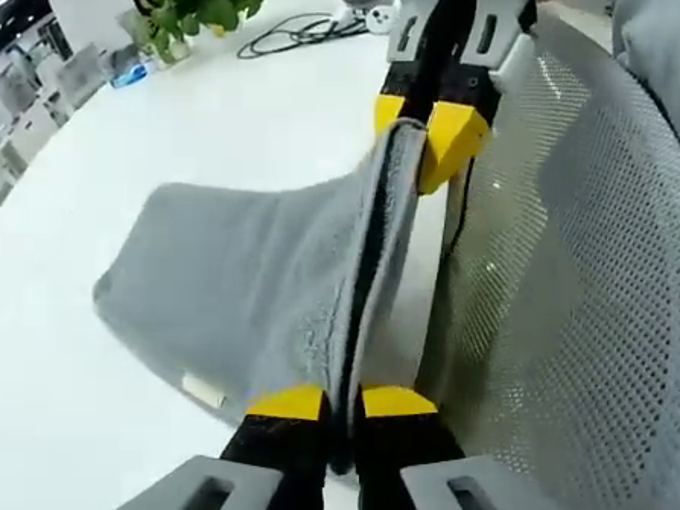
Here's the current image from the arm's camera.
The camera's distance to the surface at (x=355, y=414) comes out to nine centimetres.
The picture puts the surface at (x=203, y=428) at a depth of twenty-one centimetres.
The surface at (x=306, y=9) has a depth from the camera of seventy-six centimetres.
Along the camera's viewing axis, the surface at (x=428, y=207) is twenty-eight centimetres out.
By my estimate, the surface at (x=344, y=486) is seventeen centimetres from the camera.
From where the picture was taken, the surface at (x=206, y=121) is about forty-five centimetres away.
